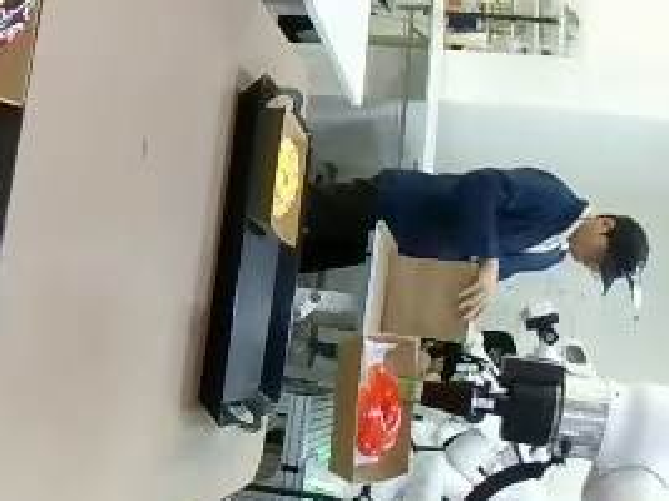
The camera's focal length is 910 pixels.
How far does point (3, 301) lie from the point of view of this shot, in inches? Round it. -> 21 in.
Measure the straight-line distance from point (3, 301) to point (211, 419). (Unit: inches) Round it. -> 21 in.
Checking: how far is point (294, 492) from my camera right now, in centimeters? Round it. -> 269 cm.
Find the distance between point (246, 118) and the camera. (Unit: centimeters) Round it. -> 102 cm.
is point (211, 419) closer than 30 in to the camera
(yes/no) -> No.
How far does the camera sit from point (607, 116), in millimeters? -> 4397 mm.
